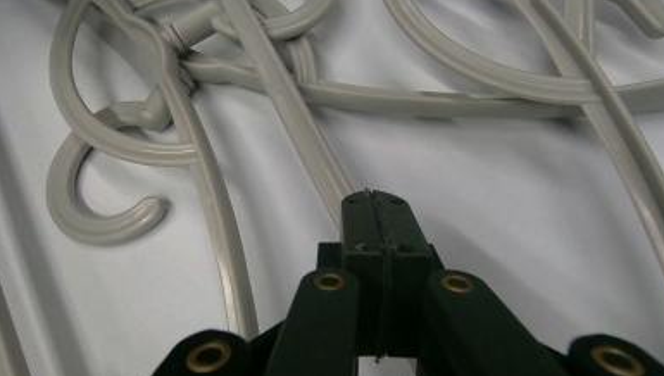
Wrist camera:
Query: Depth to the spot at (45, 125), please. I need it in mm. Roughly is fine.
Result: The depth is 177 mm.
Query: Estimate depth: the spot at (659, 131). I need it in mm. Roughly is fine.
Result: Approximately 136 mm.
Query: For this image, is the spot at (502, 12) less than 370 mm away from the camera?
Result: yes
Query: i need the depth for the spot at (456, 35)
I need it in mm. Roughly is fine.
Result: Roughly 165 mm.
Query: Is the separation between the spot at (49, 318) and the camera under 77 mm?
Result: no
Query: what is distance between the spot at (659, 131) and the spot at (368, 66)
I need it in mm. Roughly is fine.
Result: roughly 113 mm
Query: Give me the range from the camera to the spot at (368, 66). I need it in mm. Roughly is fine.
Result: Estimated at 165 mm.
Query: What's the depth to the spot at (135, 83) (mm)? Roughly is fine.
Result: I'd say 178 mm.
